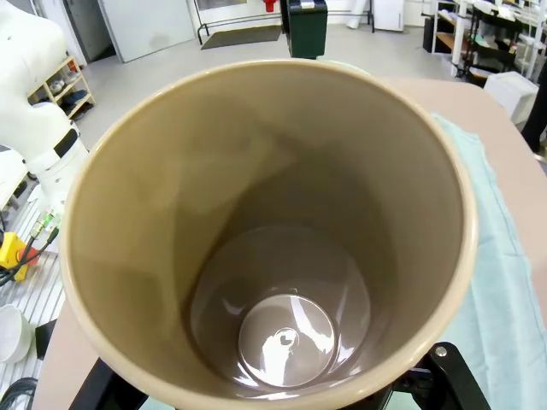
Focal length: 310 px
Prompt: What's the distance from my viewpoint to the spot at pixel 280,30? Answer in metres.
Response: It's about 3.135 metres away.

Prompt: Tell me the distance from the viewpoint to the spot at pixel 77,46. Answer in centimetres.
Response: The depth is 326.0 centimetres.

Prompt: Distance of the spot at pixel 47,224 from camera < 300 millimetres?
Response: no

